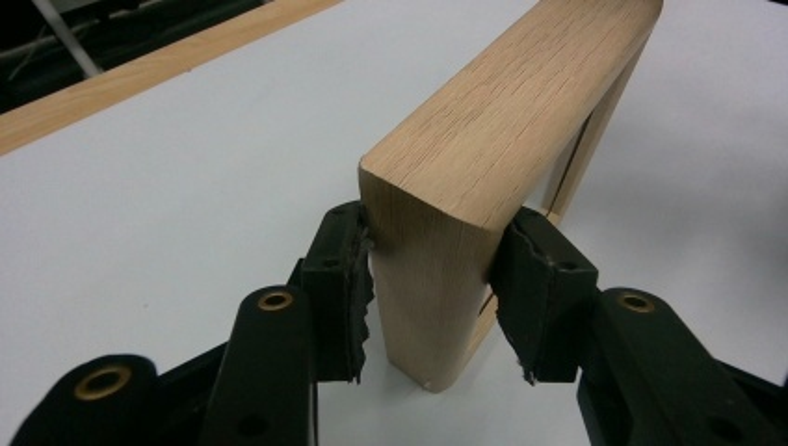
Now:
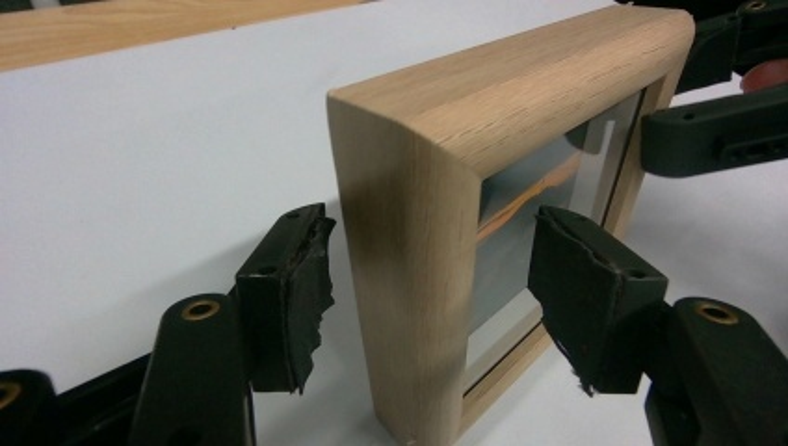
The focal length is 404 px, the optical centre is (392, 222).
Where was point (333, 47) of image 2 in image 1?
[273, 65]
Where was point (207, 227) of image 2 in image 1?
[161, 234]
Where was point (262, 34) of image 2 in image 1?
[213, 69]
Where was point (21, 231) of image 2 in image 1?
[29, 260]
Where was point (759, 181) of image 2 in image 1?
[712, 91]
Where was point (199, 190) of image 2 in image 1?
[157, 207]
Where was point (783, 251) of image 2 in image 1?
[729, 157]
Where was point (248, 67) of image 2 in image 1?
[199, 100]
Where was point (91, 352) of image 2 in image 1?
[75, 337]
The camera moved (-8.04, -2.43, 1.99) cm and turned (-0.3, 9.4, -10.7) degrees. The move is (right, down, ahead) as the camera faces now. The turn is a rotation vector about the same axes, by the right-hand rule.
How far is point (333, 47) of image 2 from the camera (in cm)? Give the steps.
In image 1: (273, 65)
Lens distortion: small
With the camera's turn undone = (273, 65) rotated by (0.3, -9.4, 10.7) degrees = (231, 26)
Disparity in x = 231 - 333 = -102 px
Pixels from centre = 231 - 392 = -161 px
Depth = (focal length · move right - pixels from centre · move ahead) / disparity = (404 · (-8.04) - (-161) · 1.99) / (-102) = (-3248.16 - (-320.39)) / (-102) = -2927.77 / (-102) = 28.7 cm
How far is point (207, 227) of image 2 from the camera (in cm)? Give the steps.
In image 1: (161, 234)
Lens distortion: small
With the camera's turn undone = (161, 234) rotated by (0.3, -9.4, 10.7) degrees = (66, 178)
Disparity in x = 66 - 207 = -141 px
Pixels from centre = 66 - 392 = -326 px
Depth = (focal length · move right - pixels from centre · move ahead) / disparity = (404 · (-8.04) - (-326) · 1.99) / (-141) = (-3248.16 - (-648.74)) / (-141) = -2599.42 / (-141) = 18.4 cm
